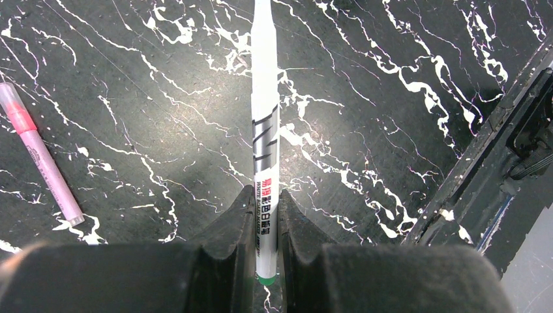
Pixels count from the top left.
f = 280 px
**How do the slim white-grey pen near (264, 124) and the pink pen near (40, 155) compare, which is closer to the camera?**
Going with the slim white-grey pen.

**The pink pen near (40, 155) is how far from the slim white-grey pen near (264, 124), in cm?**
About 21.1 centimeters apart.

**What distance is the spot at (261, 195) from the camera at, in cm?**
Depth: 11.1 centimeters.

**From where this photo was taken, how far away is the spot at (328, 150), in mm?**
About 293 millimeters.

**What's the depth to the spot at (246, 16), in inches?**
10.6 inches from the camera.

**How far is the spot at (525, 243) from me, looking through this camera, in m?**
About 0.369 meters from the camera.

